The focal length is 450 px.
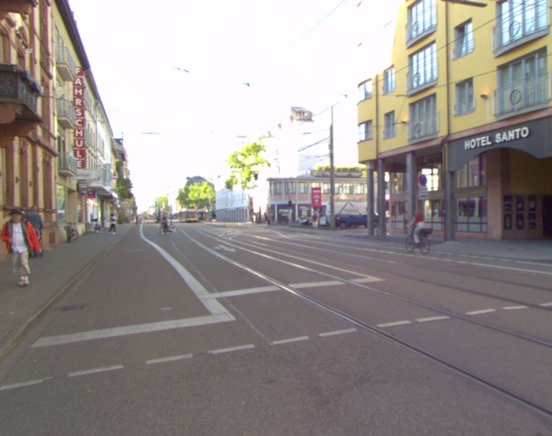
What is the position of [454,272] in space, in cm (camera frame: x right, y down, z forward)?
(491, 147, 1157)

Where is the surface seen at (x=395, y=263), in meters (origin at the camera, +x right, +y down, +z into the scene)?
(3.99, 1.47, 14.20)

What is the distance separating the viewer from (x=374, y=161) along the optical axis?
99.4ft

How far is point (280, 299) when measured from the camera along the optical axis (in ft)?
29.6

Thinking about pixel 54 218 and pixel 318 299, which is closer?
pixel 318 299

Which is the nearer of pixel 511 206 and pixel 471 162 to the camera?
pixel 511 206

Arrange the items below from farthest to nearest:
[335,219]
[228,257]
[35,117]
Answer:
[335,219]
[228,257]
[35,117]

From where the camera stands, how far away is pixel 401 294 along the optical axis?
8.69 m

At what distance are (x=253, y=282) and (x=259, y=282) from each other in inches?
5.9

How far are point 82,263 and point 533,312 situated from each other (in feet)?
49.1

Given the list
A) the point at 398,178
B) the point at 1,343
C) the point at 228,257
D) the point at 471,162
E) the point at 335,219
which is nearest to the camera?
the point at 1,343

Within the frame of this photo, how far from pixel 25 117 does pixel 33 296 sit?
6.87 meters

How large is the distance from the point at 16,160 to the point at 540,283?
17.9 metres

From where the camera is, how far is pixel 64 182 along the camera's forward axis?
1131 inches

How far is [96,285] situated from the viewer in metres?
12.5

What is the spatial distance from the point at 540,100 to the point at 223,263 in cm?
1318

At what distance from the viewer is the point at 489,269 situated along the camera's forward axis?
39.7ft

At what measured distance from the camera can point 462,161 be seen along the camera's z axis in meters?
20.2

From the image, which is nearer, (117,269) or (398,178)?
(117,269)

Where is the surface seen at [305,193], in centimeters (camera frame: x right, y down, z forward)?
(490, -349, 6357)

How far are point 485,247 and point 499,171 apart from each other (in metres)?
5.58

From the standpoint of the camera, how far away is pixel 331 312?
7.42 m

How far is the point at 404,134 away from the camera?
25089mm
